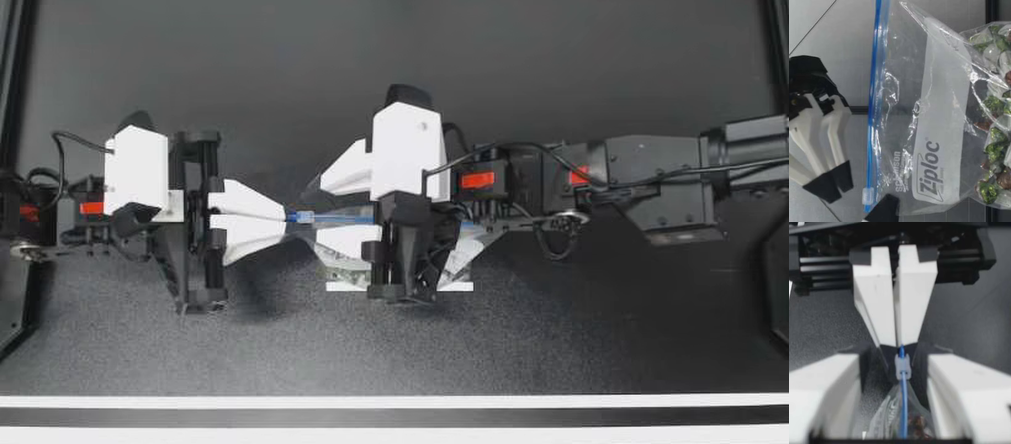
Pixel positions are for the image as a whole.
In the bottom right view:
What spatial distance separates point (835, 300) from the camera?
14.73 inches

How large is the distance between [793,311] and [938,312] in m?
0.181

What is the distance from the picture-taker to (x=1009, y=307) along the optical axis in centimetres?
38.5

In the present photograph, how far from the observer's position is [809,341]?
0.342 meters

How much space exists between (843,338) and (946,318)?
0.130 meters

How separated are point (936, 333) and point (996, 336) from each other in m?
0.074

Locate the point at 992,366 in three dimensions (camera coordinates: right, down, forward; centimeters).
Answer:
(10.6, 3.9, 33.9)

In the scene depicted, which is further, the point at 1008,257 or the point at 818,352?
the point at 1008,257

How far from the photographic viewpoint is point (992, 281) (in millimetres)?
406

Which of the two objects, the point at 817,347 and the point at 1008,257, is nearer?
the point at 817,347

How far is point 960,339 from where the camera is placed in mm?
357

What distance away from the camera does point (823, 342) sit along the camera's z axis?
0.343 metres

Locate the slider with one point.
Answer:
[901, 362]

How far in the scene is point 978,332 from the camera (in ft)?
1.191

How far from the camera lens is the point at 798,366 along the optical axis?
32.6cm

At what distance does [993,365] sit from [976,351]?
0.083ft

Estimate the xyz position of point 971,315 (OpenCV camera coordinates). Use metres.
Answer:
(0.091, -0.022, 0.375)
